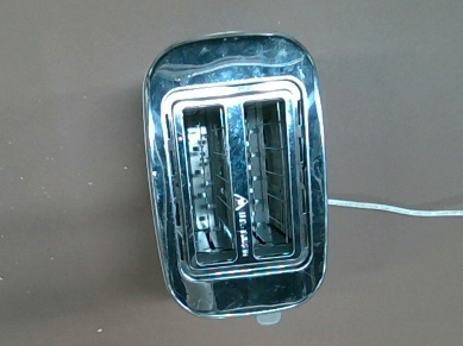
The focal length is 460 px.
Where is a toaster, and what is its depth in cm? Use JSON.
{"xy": [232, 102], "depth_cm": 39.2}
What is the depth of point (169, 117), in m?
0.39
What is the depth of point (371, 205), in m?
0.59
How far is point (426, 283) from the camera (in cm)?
61.3
